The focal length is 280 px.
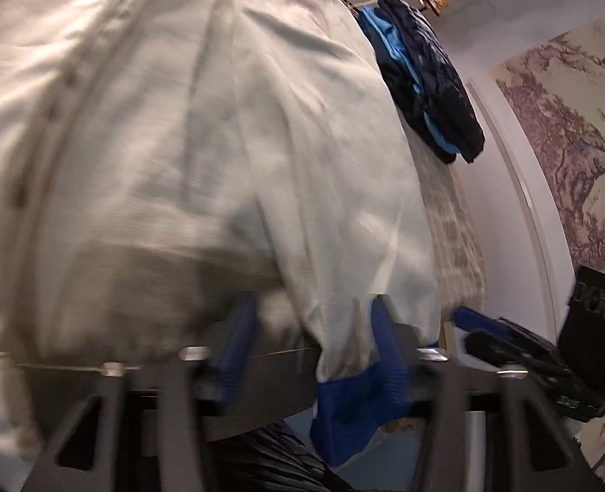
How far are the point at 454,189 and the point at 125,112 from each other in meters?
0.572

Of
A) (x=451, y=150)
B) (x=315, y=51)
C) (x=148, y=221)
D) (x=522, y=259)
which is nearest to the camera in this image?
(x=148, y=221)

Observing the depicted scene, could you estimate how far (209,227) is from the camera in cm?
11.7

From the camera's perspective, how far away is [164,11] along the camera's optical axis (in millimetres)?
127

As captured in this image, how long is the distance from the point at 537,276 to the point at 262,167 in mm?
1134

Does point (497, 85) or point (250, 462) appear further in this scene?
point (497, 85)

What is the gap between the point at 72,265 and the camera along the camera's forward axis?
73 millimetres

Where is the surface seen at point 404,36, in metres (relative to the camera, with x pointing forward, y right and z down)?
(0.356, 0.173, -0.356)

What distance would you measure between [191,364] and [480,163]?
1266 millimetres

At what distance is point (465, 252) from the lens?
0.429 m

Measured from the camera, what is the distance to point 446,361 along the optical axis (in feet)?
0.230

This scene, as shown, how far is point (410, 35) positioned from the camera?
0.353m

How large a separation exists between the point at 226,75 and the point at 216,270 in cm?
12.8

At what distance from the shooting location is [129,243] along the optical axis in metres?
0.091

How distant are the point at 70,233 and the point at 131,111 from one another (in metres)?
0.068

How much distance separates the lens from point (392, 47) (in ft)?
1.235

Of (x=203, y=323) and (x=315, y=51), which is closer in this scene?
(x=203, y=323)

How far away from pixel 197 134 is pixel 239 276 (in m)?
0.075

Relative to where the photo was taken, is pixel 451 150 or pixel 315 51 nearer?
pixel 315 51

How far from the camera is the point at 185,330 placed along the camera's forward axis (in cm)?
9.7

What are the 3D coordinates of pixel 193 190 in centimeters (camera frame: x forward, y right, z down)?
(11.8, -4.9, -2.4)

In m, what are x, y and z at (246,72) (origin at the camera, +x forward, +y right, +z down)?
(0.157, -0.038, -0.114)

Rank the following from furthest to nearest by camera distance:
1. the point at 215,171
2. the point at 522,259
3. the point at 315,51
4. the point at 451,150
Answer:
the point at 522,259
the point at 451,150
the point at 315,51
the point at 215,171
